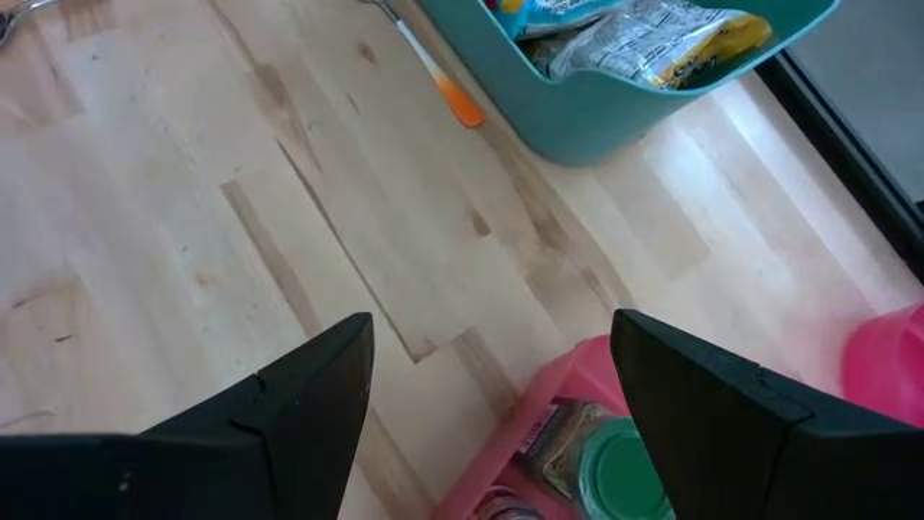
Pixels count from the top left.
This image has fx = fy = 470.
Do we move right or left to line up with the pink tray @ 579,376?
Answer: Right
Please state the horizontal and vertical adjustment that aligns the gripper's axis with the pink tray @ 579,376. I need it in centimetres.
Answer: Right: 5.0 cm, down: 8.4 cm
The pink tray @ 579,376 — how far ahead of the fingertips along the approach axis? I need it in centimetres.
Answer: 10.6 cm
